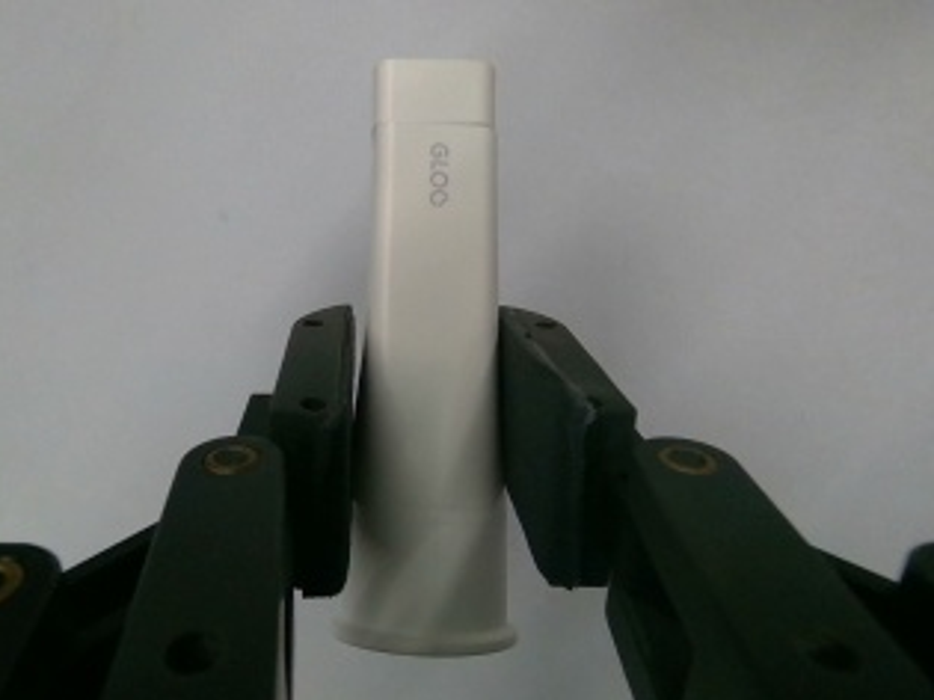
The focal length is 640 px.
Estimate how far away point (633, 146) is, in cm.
16.0
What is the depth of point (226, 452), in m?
0.071
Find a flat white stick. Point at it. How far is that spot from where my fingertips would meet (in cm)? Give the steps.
Where the fingertips would meet: pixel (441, 393), depth ~ 11.2 cm
Flat white stick: pixel (431, 223), depth ~ 8.5 cm
Ahead = object depth - fingertip depth = 8.5 - 11.2 = -2.7 cm
Right of the fingertips ~ -0.4 cm
Down from the fingertips ~ -2.4 cm
Straight-line distance = sqrt(ahead**2 + right**2 + down**2) = sqrt((-2.7)**2 + (-0.4)**2 + (-2.4)**2) = 3.6 cm
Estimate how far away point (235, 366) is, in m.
0.178
